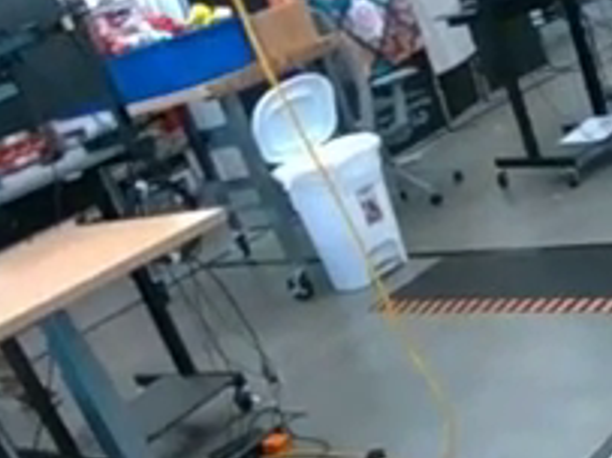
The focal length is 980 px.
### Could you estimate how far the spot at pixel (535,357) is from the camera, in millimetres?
3081 mm

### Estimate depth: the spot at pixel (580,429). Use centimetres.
253.3 cm

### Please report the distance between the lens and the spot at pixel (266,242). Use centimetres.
552.9 cm

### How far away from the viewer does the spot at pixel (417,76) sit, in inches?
232.4 in

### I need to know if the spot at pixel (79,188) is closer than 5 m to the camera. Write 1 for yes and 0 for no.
1

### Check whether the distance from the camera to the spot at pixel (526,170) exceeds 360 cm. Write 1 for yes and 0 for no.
1

